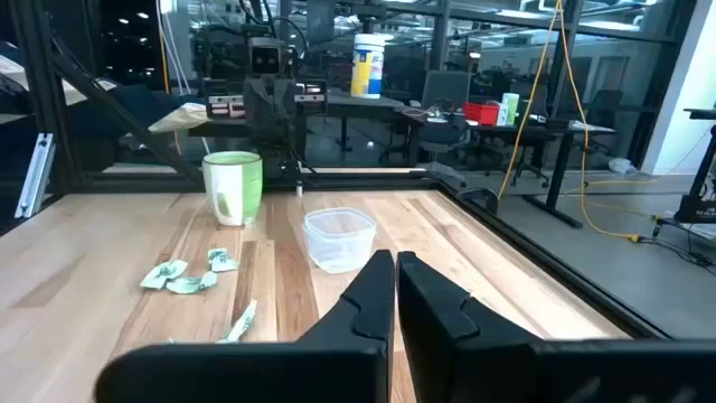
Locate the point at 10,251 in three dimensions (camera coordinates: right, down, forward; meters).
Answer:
(-0.448, 0.062, 0.453)

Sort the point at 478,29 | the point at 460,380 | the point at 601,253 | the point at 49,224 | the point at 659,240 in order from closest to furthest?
the point at 460,380 < the point at 49,224 < the point at 601,253 < the point at 659,240 < the point at 478,29

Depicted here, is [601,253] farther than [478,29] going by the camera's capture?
No

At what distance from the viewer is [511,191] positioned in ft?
11.844

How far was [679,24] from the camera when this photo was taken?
3.838 meters

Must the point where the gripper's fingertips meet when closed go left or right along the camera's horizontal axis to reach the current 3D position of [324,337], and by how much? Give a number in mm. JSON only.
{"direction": "left", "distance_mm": 17}

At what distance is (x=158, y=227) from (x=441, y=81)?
3.035 meters

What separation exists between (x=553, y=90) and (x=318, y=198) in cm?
372.3

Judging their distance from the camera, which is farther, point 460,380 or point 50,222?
point 50,222

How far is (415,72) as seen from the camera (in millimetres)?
3597

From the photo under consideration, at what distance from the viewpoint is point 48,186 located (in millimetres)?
621

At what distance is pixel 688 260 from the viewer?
8.174 feet

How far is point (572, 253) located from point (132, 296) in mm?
2703

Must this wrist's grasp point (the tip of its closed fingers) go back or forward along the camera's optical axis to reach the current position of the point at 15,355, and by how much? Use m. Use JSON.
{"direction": "forward", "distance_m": 0.191}

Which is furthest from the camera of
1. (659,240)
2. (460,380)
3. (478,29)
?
(478,29)

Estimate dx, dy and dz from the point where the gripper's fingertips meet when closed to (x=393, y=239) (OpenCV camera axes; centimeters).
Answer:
(3.4, 3.8, 45.8)

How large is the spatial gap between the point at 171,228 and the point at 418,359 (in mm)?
558

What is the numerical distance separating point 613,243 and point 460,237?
106.44 inches

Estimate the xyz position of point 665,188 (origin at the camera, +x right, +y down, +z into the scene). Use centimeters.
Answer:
(331.4, -15.4, 394.6)

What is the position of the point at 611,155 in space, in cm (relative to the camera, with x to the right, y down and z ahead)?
(299.4, -57.7, 434.9)

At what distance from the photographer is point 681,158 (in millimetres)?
3960

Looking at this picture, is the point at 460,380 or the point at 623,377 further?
the point at 460,380

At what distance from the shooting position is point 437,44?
139.98 inches

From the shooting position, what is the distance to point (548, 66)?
3.754m

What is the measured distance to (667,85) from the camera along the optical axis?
393.5 cm

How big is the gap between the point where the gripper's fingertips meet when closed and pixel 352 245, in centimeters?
34.8

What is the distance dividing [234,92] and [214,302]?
32.7cm
